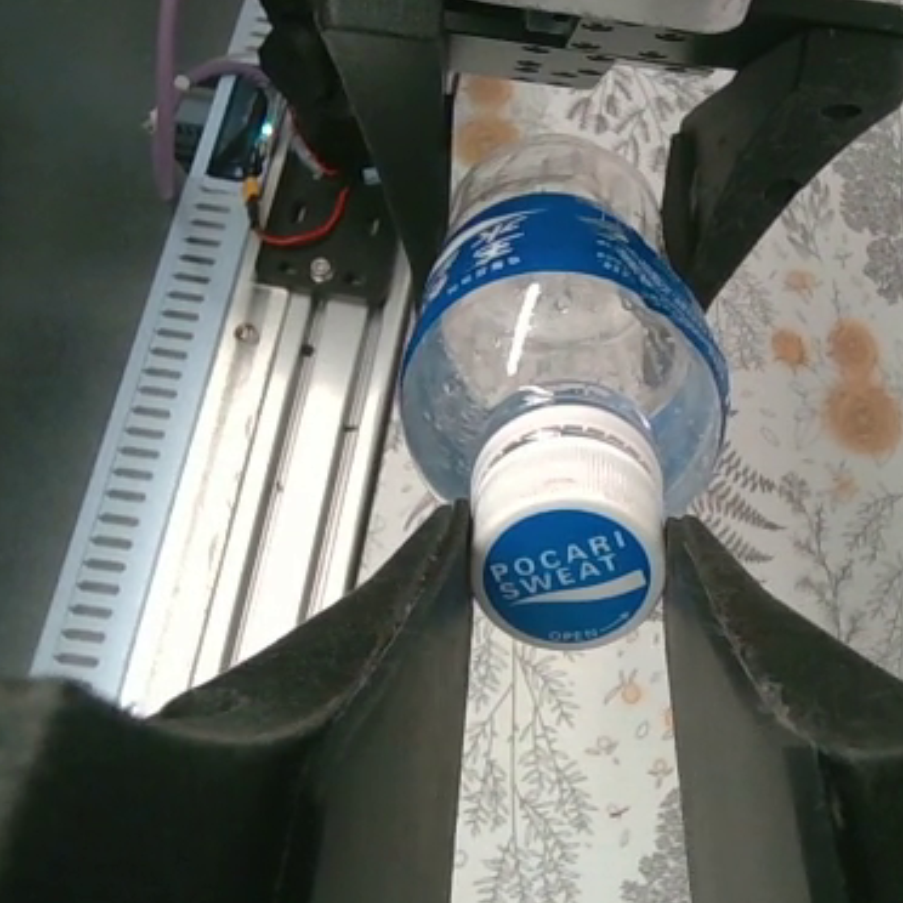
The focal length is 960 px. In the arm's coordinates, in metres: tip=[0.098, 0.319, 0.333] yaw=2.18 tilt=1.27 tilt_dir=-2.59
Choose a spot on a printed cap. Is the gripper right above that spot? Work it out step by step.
Printed cap: at (569, 561)
Where the gripper would land: (571, 533)
Gap right in the image ≈ -0.002 m
Gap up in the image ≈ -0.007 m
Image right, in the arm's axes = (cos(yaw), sin(yaw)) = (cos(2.18), sin(2.18)) = (-0.572, 0.820)
Image up, in the arm's axes = (-sin(yaw), cos(yaw)) = (-0.820, -0.572)
Move = gap right × image right + gap up × image up = -0.002 × (-0.572, 0.820) + (-0.007) × (-0.820, -0.572) = (0.007, 0.002) m
New position = tip + move = (0.098, 0.319) + (0.007, 0.002) = (0.105, 0.321) m
Distance to move = √(0.007² + 0.002²) = 0.007 m
Lined up (within 0.02 m)? 0.007 < 0.02, so yes
